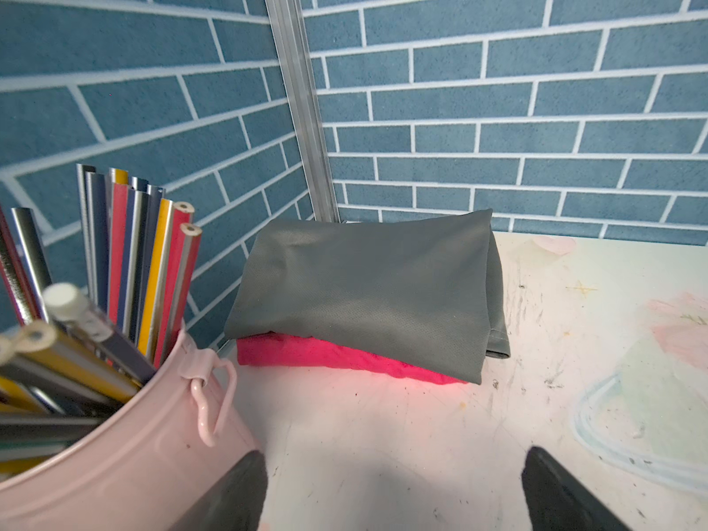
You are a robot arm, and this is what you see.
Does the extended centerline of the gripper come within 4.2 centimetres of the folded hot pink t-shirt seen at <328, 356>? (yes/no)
no
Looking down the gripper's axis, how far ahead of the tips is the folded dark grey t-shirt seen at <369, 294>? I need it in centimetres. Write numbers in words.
sixteen centimetres
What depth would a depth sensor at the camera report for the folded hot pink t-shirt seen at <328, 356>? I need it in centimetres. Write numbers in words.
twenty-five centimetres
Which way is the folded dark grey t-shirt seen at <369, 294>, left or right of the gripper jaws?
left
